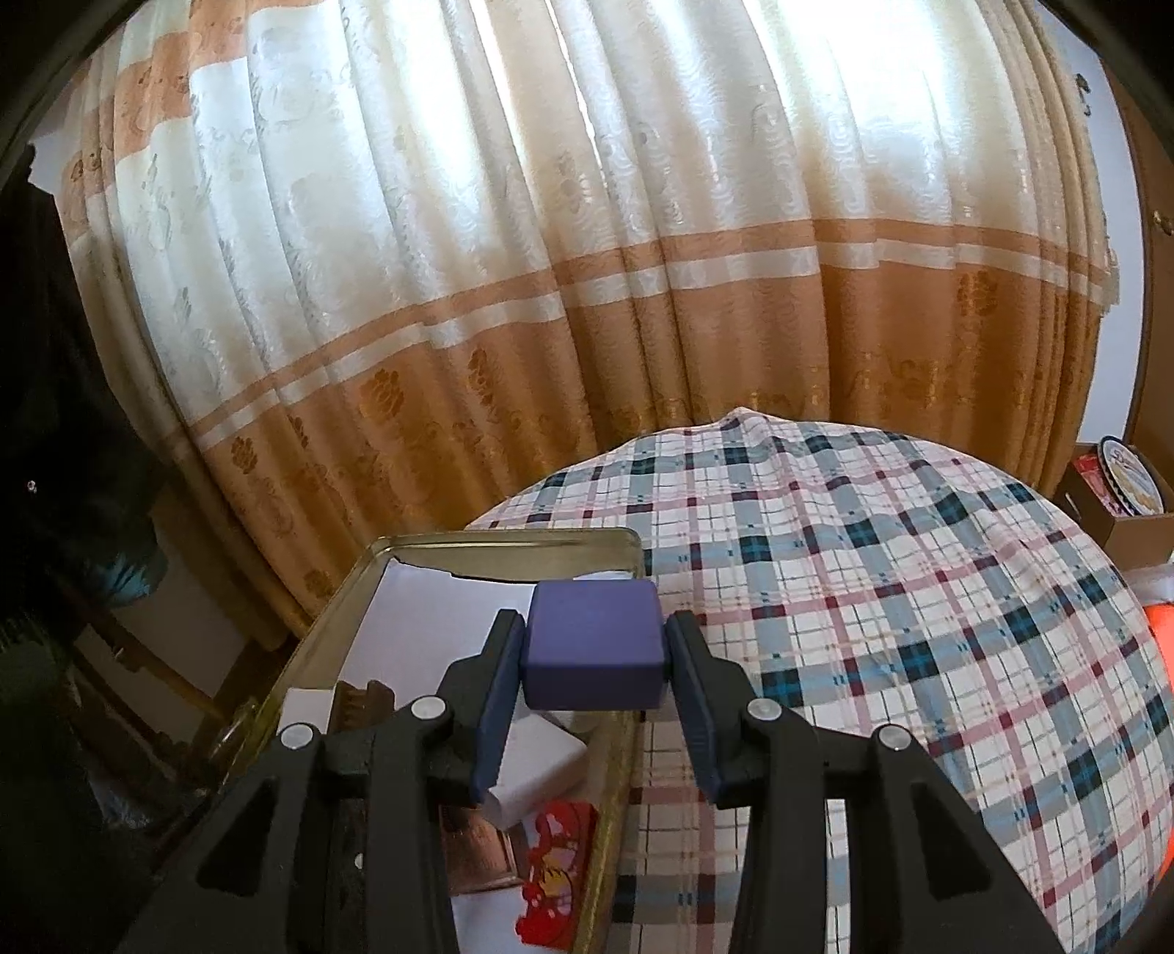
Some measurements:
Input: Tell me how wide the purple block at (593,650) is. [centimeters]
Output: I'd put it at 3.5 cm.
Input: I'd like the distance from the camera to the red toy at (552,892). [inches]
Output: That's 4.6 in.
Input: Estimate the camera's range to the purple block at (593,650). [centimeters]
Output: The depth is 11.0 cm.
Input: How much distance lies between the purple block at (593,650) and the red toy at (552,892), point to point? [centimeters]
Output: About 10.2 cm.
